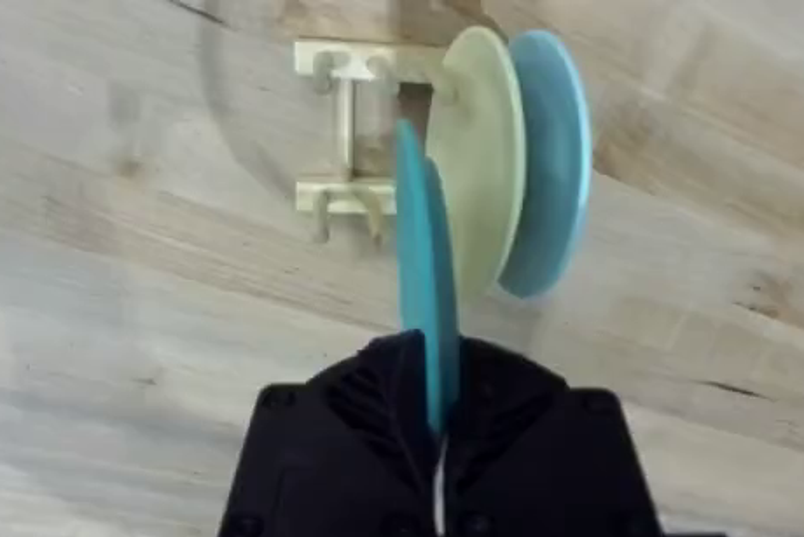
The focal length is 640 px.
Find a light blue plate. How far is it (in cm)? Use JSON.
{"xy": [553, 158], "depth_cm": 25.0}
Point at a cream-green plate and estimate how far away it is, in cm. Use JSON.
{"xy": [481, 149], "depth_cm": 25.7}
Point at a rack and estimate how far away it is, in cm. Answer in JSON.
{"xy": [341, 135], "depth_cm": 32.4}
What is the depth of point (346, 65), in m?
0.299
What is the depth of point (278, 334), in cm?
38.0
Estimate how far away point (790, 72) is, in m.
0.347
